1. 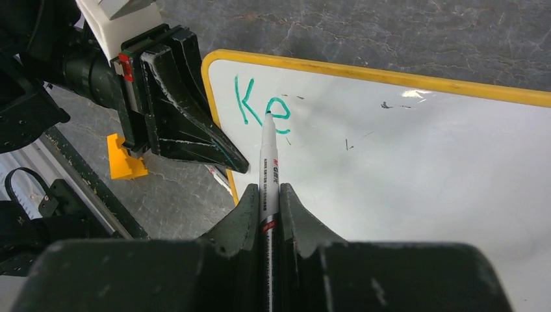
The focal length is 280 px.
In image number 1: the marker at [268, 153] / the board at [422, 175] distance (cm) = 10.6
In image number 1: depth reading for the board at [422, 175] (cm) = 18.3
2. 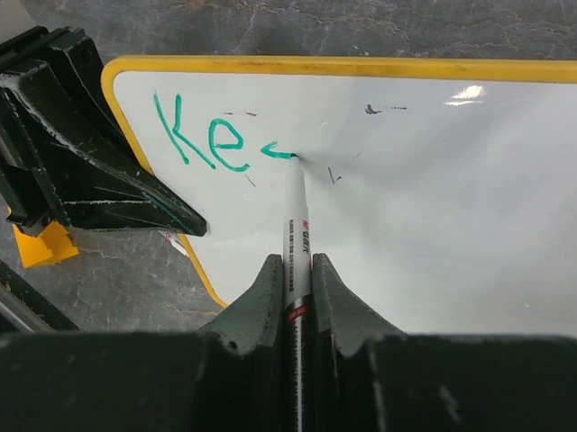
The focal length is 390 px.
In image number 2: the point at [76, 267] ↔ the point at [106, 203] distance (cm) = 20.6
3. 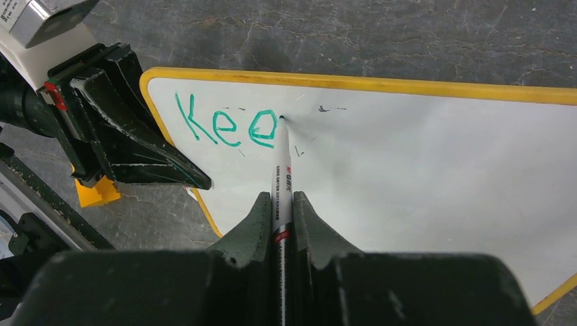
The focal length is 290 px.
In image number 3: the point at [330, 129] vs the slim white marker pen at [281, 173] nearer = slim white marker pen at [281, 173]
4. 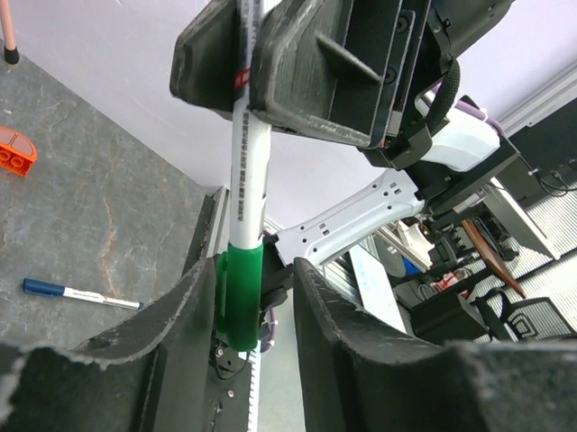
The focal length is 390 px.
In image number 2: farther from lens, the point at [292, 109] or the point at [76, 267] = point at [76, 267]
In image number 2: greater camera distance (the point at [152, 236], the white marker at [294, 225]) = point at [152, 236]
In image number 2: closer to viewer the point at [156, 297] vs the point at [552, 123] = point at [552, 123]
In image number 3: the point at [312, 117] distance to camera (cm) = 17.2
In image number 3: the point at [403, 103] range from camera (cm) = 14.8
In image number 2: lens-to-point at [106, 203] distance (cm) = 23.4
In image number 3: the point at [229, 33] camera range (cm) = 36.5
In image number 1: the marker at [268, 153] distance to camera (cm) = 15.1
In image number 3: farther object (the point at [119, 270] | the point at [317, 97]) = point at [317, 97]
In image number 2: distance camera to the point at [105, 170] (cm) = 20.8
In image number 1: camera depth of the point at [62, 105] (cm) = 48.8
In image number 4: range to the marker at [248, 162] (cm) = 10.1
